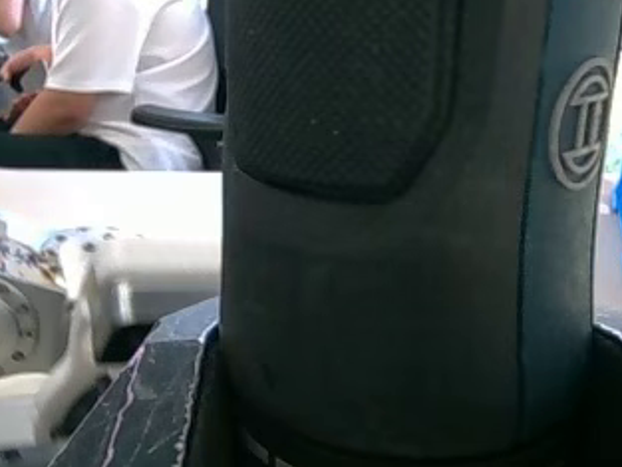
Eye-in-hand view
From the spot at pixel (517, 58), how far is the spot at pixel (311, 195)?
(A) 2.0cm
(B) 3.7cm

(A) 2.0cm

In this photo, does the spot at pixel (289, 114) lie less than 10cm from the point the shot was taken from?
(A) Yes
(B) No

(A) Yes

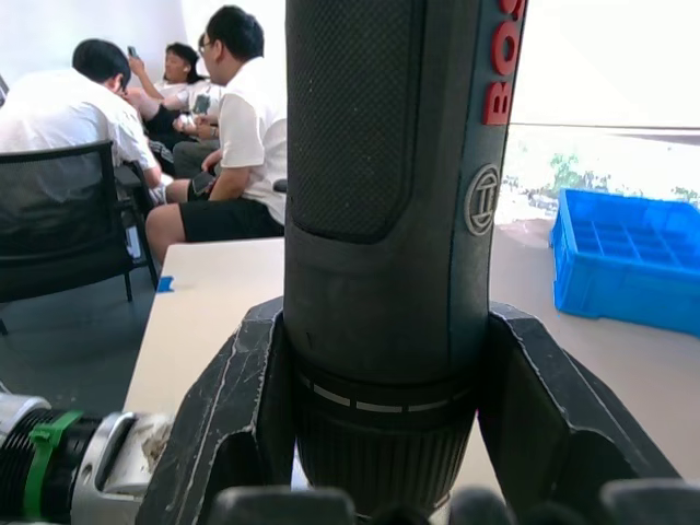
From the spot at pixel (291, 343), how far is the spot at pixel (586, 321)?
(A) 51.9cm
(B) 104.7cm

(A) 51.9cm

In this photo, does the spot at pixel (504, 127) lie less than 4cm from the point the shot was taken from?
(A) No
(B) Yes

(A) No

